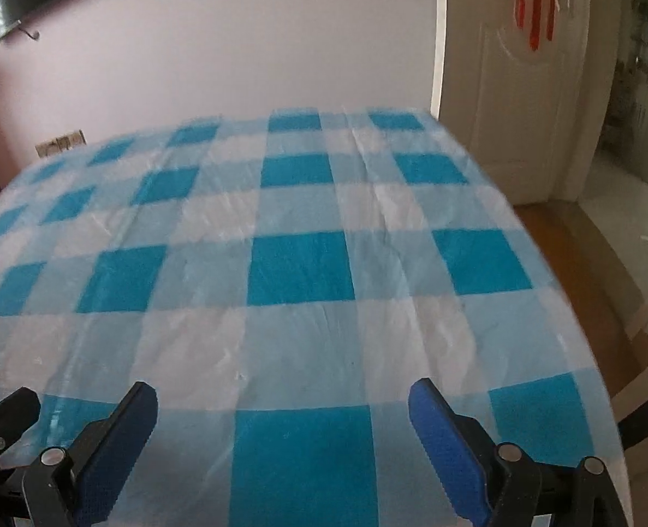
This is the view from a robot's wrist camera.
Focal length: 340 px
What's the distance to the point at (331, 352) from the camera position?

In this image, the depth of the point at (331, 352) is roughly 14.9 centimeters.

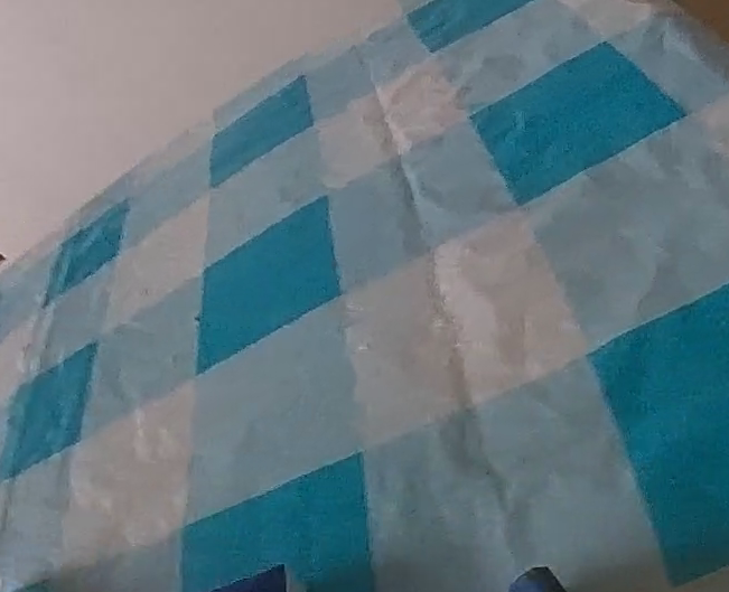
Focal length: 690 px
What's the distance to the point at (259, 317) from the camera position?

In this image, the depth of the point at (259, 317) is roughly 21.9 centimeters.

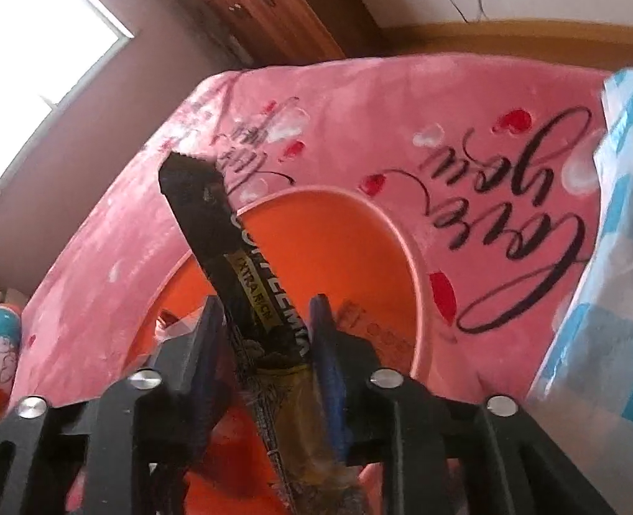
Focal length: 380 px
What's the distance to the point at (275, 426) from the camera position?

In this image, the depth of the point at (275, 426) is roughly 10.8 centimeters.

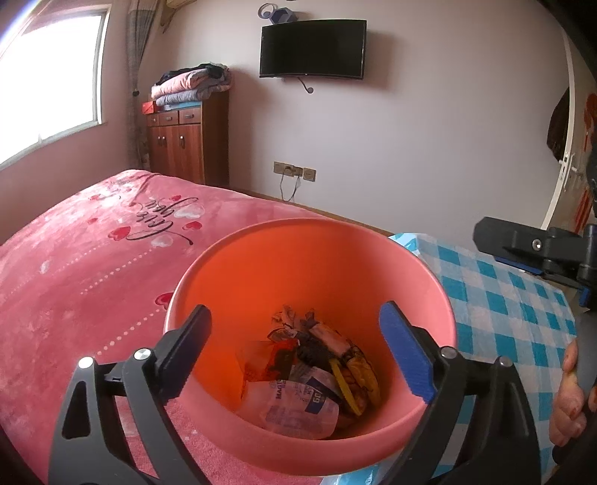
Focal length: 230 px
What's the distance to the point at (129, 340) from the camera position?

In this image, the depth of the point at (129, 340) is roughly 31.7 centimeters.

